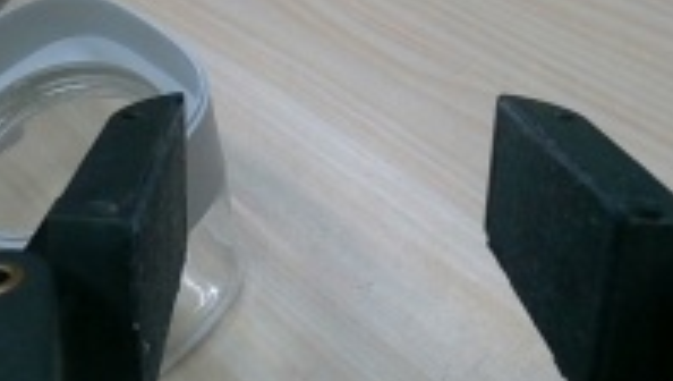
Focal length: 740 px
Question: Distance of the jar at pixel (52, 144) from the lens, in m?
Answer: 0.229 m.

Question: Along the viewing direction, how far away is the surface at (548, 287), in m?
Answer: 0.090 m.

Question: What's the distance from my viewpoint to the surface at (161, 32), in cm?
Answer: 19.7 cm.

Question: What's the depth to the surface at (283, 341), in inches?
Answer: 10.2 in.

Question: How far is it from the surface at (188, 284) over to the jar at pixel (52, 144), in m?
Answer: 0.073 m.

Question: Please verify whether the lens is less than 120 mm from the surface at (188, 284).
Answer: Nope.

